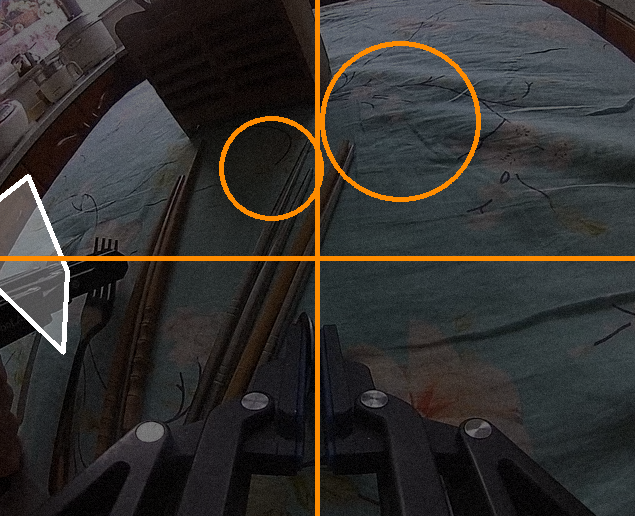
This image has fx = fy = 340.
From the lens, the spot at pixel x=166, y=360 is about 14.4 cm away.
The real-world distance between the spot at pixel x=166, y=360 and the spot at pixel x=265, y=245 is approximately 7.4 cm.
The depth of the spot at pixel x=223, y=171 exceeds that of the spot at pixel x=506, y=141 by 6.9 cm.
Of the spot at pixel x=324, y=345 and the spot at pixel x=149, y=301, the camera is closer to the spot at pixel x=324, y=345.
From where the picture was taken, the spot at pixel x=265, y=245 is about 16.3 cm away.
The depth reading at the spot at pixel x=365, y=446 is 6.3 cm.
